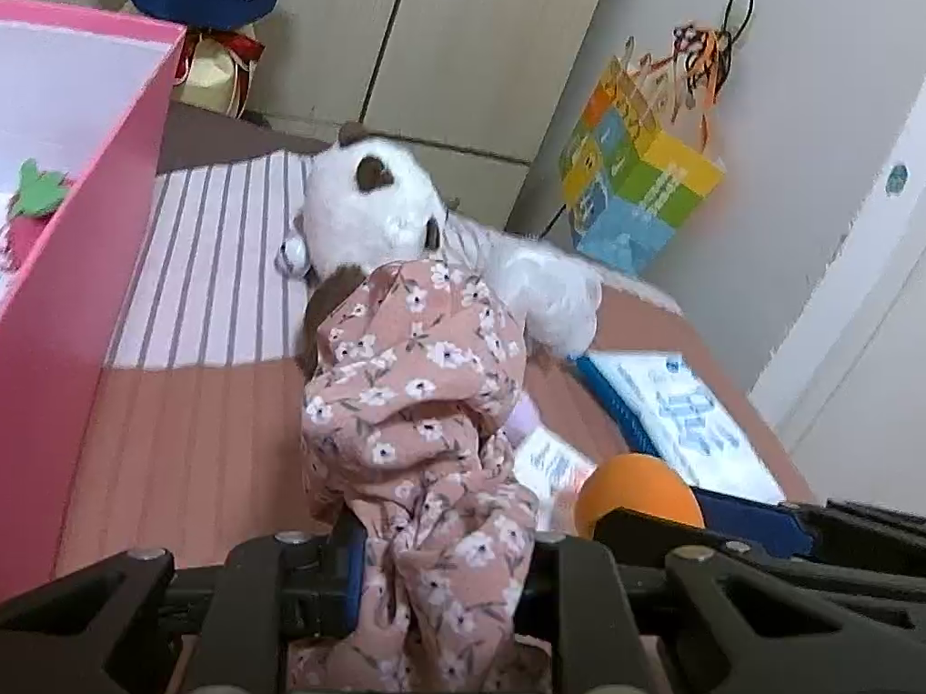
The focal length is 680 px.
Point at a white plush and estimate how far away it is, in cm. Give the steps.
Position in the image: (549, 289)
Endpoints: (304, 197), (600, 285)
Apparent size = √((600 − 304)² + (285 − 197)²) = 309 px
Physical size ≈ 16.2 cm
Distance from the camera = focal length × physical size ÷ apparent size = 680 × 16.2 ÷ 309 = 35.7 cm
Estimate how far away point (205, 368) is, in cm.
27.2
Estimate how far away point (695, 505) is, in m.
0.210
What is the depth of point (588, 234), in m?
0.839
